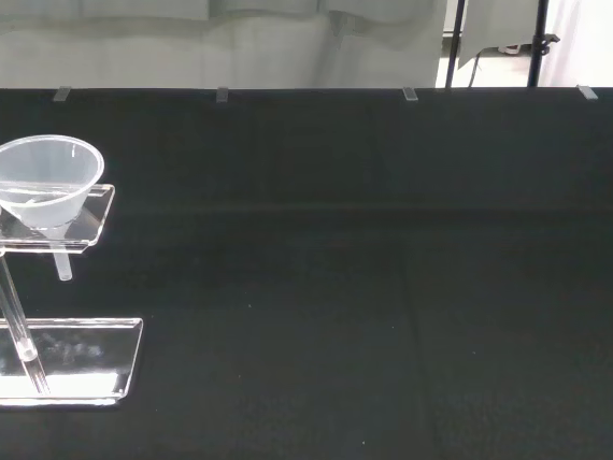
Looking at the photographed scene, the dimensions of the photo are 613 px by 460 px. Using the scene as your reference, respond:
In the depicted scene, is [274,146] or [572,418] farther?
[274,146]

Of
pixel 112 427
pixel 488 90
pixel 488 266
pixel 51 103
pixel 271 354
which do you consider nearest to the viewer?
pixel 112 427

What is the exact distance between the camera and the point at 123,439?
1.826 feet

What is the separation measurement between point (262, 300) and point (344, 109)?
430 millimetres

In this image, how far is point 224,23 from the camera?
1.295 m

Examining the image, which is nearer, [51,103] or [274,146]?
[274,146]

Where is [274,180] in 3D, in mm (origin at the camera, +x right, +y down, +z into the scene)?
(-42, -66, 862)

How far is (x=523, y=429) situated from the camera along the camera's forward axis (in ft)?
1.894

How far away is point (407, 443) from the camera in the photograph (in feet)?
1.844

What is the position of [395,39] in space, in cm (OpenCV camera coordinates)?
(18.1, -39.0, 135.7)

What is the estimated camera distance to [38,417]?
571mm

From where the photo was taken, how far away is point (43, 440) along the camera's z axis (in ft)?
1.818

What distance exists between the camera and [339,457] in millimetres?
550

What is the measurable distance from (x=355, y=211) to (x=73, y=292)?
0.342 meters

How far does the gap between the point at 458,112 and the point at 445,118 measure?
30mm

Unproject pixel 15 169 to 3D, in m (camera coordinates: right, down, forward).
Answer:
(-0.223, -0.047, 0.506)

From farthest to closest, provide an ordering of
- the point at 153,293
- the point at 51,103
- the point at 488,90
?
the point at 488,90, the point at 51,103, the point at 153,293

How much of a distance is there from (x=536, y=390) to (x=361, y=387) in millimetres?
160

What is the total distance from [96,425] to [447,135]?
2.070 feet

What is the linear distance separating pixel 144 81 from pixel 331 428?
981 mm

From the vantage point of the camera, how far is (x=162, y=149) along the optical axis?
0.911m

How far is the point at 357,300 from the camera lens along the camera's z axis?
69.3 cm
